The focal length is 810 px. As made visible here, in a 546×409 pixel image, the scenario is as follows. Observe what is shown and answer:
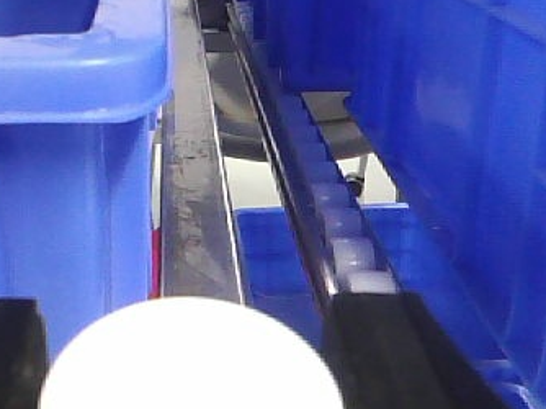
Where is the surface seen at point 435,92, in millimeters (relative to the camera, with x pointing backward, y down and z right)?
(-429, -58, 84)

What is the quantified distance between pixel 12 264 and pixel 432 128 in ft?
0.95

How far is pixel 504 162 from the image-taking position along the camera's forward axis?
350mm

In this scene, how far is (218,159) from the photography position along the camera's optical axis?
0.47 meters

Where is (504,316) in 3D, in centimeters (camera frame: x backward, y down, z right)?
(-35.9, 4.5, 9.4)

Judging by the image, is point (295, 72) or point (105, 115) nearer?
point (105, 115)

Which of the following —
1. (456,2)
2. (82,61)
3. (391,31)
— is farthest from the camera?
(391,31)

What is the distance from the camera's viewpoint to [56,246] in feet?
0.62

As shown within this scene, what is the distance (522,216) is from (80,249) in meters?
0.20

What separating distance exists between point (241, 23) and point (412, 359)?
0.77 m

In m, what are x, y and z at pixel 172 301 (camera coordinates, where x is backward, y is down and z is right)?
(-0.096, 0.011, -0.012)

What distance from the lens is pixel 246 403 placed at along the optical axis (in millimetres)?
90

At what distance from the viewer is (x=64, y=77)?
0.16 m

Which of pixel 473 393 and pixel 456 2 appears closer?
pixel 473 393

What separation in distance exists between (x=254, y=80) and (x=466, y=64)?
35.2cm

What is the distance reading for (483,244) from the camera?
14.90 inches

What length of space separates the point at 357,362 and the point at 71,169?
0.334ft

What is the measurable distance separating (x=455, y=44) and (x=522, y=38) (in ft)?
0.25

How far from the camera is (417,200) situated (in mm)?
465

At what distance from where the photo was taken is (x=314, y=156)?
54.4 centimetres

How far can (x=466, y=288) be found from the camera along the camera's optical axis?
0.40 metres

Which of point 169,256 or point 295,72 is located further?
point 295,72

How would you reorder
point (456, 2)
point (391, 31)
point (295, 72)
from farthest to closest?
point (295, 72) > point (391, 31) > point (456, 2)
